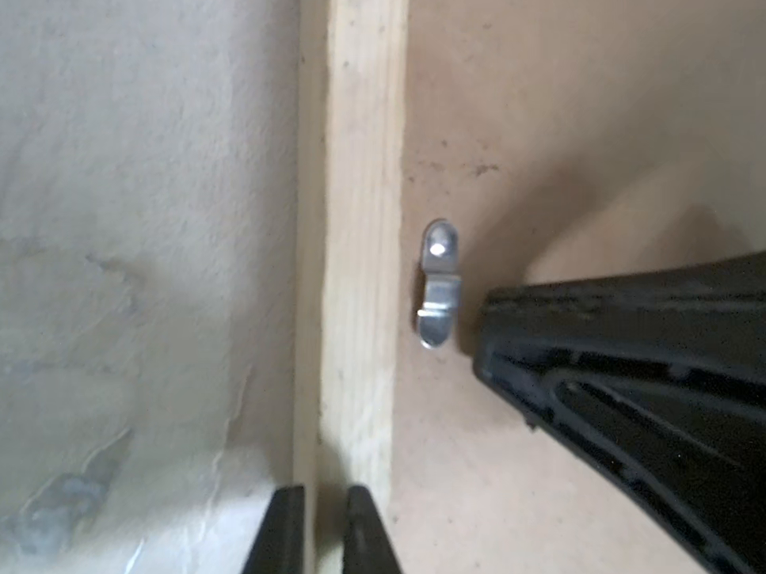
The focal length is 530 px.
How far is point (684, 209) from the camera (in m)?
0.13
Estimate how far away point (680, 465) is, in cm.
9.4
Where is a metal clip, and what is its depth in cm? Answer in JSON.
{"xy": [437, 258], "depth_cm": 11.7}
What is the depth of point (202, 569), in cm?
11.3
